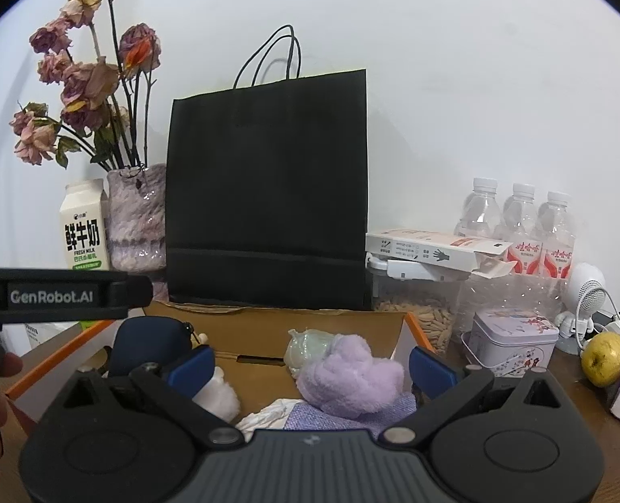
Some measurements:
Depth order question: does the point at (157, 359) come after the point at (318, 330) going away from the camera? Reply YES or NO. NO
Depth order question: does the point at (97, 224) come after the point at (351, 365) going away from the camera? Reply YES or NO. YES
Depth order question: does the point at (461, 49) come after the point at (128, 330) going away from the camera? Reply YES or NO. YES
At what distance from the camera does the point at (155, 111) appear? 45.4 cm
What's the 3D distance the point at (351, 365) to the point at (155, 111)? 53.2 cm
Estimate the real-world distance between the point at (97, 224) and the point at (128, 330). 24.4 cm
